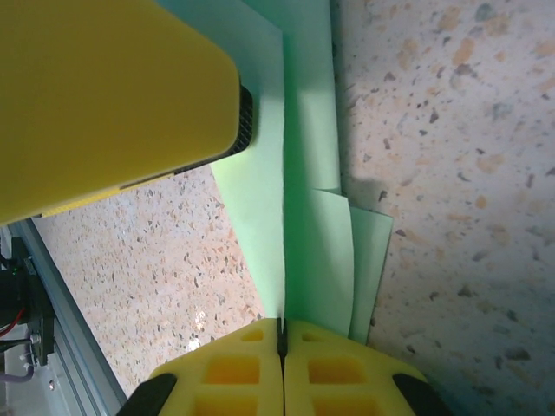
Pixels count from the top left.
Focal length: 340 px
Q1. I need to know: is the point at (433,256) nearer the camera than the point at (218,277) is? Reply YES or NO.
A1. YES.

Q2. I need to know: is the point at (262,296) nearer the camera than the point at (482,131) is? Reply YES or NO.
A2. NO.

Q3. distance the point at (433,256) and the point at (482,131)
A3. About 2.5 cm, straight-line.

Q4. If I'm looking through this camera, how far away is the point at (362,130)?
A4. The point at (362,130) sits about 7.8 cm away.

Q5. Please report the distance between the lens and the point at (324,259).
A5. It's 8.2 cm away.

